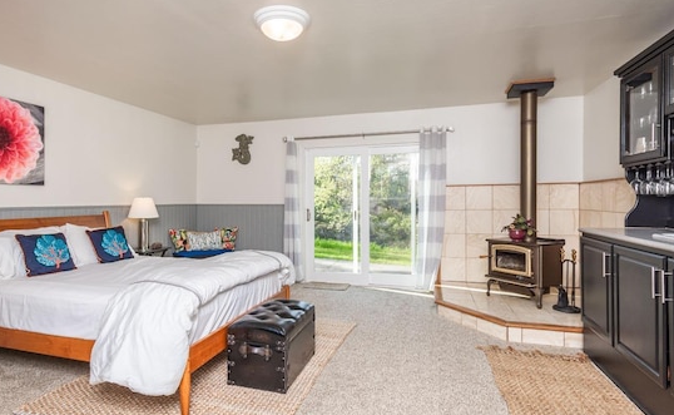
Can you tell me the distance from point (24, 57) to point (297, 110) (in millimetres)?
2913

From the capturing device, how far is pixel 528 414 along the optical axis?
224 centimetres

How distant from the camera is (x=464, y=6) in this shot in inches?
93.5

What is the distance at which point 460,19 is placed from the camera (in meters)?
2.55

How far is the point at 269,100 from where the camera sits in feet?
14.8

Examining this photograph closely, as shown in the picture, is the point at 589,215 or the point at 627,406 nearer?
the point at 627,406

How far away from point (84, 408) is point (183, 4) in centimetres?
243

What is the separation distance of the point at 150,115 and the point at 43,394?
11.6ft

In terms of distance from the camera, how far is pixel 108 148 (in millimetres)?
4199

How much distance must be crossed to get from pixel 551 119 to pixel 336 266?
10.8 ft

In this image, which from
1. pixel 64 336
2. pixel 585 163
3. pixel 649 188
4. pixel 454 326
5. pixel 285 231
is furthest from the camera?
pixel 285 231

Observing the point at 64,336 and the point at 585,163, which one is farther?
the point at 585,163

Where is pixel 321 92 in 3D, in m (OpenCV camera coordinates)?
(-0.18, -1.27, 4.18)

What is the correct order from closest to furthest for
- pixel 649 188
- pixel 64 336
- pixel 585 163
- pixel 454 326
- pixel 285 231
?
pixel 64 336
pixel 649 188
pixel 454 326
pixel 585 163
pixel 285 231

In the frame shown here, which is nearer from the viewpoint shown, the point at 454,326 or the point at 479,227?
the point at 454,326

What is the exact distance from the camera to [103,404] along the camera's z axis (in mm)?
2176

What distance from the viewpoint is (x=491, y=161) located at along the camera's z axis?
487cm

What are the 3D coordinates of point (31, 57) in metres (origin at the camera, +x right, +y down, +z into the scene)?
(-2.49, -1.22, 2.94)

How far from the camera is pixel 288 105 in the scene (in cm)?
476

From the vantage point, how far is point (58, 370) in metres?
2.61

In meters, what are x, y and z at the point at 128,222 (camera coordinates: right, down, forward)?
(-2.54, 0.18, 4.49)

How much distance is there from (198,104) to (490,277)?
3.89 metres

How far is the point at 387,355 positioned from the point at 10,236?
3.11 m
